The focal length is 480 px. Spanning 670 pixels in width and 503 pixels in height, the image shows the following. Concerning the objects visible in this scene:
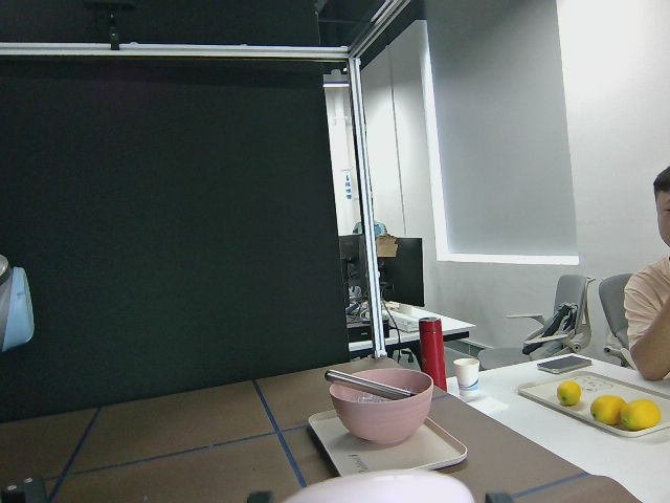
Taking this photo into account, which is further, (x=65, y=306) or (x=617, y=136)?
(x=617, y=136)

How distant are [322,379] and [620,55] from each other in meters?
2.57

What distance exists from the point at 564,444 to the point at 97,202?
4.105 ft

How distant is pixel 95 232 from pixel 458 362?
104.9 centimetres

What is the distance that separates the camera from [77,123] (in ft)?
4.10

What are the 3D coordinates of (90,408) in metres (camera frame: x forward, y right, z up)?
(1.251, -0.636, -0.409)

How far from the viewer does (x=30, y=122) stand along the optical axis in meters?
1.22

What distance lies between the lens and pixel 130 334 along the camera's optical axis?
50.57 inches

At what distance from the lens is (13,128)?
1206mm

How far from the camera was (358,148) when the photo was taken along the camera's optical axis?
4.723 feet

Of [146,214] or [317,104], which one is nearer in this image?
[146,214]

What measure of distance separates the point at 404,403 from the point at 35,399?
96.5 centimetres

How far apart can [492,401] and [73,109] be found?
1336 millimetres

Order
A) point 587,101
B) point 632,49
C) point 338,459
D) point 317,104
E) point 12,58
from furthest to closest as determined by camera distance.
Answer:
point 587,101
point 632,49
point 317,104
point 12,58
point 338,459

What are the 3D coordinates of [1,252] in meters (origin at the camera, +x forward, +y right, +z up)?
(1.197, -0.831, -0.005)

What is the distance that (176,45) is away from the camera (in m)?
1.26

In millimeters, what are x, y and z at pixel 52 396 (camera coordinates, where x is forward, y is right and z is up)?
(1226, -720, -372)

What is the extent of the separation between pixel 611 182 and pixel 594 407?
2.10 m

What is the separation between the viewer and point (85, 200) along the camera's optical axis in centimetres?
125.6

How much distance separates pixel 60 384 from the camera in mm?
1233

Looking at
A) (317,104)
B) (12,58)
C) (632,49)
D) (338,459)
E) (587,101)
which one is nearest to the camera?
(338,459)

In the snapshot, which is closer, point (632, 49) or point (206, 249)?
point (206, 249)

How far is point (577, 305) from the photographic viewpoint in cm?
247.6
